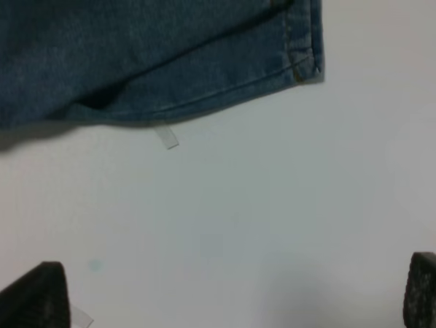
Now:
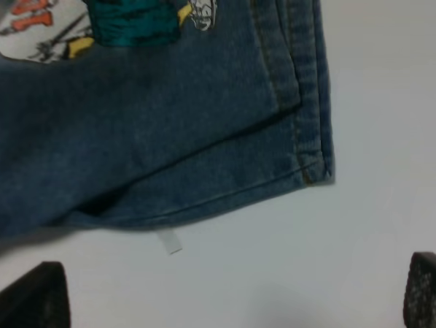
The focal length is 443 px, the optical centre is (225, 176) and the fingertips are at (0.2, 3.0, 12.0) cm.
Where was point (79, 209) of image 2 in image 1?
[80, 101]
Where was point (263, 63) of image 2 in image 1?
out of view
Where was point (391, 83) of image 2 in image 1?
out of view
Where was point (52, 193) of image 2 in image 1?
[53, 85]
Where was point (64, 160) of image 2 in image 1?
[62, 54]
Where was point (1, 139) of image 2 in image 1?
[1, 31]
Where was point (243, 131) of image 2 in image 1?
[236, 28]
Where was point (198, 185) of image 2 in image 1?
[192, 83]
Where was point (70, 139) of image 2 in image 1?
[67, 34]
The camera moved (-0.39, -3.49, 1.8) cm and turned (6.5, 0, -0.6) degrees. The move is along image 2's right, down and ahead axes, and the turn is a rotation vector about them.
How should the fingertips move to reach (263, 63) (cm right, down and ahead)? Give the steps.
In image 1: out of view, so can't triangulate
Estimated depth ~ 29.0 cm
Right of the camera = (x - centre x) * depth / focal length = (263 - 225) * 29.0 / 443 = 2.5 cm
Down from the camera = (y - centre y) * depth / focal length = (63 - 176) * 29.0 / 443 = -7.4 cm
Offset = (right, down, depth) - fingertips = (2.5, -7.4, 29.0) - (0.2, 3.0, 12.0) = (2.3, -10.4, 17.0) cm
Between the fingers? no
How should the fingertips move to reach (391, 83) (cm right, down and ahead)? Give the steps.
In image 1: out of view, so can't triangulate
Estimated depth ~ 30.7 cm
Right of the camera = (x - centre x) * depth / focal length = (391 - 225) * 30.7 / 443 = 11.5 cm
Down from the camera = (y - centre y) * depth / focal length = (83 - 176) * 30.7 / 443 = -6.4 cm
Offset = (right, down, depth) - fingertips = (11.5, -6.4, 30.7) - (0.2, 3.0, 12.0) = (11.3, -9.4, 18.7) cm
Between the fingers? no
